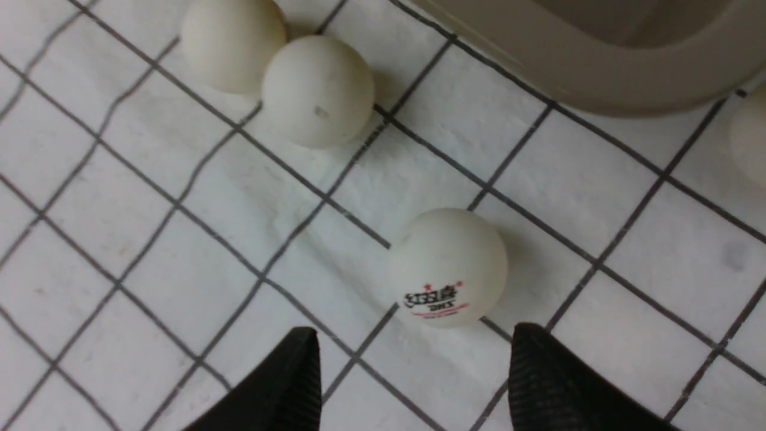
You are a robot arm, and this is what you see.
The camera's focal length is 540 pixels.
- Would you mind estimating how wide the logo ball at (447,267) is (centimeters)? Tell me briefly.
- For the logo ball at (447,267), the width is 3.9 centimeters.
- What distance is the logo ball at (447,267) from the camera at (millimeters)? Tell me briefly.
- Measured from the camera, the logo ball at (447,267) is 165 millimeters away.
